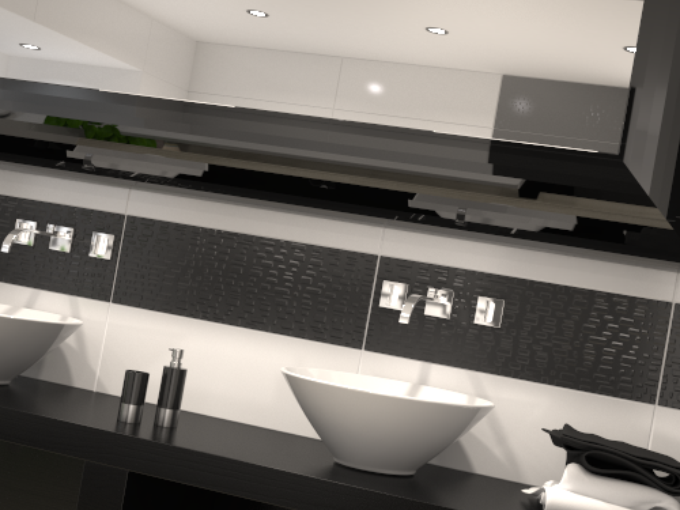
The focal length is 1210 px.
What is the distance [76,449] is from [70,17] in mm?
1341

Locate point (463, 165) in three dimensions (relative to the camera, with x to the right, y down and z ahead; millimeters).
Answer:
(323, -235, 3153)

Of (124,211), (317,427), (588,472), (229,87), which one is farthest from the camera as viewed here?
(124,211)

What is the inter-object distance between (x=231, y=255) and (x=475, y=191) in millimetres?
872

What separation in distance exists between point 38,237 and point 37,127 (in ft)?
1.35

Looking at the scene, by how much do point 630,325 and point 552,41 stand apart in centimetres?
78

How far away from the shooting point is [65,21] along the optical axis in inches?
145

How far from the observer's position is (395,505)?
270 centimetres

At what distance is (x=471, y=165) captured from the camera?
10.3ft

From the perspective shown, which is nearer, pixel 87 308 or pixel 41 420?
pixel 41 420

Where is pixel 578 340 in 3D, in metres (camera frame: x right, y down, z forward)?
(0.65, 0.23, 3.23)

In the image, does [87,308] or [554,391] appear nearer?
[554,391]

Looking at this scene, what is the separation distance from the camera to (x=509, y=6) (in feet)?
10.3

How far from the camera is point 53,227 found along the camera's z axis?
385 cm

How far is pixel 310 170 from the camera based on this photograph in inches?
132

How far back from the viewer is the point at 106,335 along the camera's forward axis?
3821 mm

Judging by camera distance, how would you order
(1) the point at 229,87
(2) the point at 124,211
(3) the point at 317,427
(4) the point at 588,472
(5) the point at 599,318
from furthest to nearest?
(2) the point at 124,211
(1) the point at 229,87
(5) the point at 599,318
(3) the point at 317,427
(4) the point at 588,472

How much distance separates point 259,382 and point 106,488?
71cm

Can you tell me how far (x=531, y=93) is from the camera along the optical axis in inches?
121

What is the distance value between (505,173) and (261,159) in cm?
71

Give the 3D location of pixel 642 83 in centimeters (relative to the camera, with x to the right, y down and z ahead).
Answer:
(76, -43, 298)

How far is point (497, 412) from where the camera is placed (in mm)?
3302

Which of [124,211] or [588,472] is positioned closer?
[588,472]
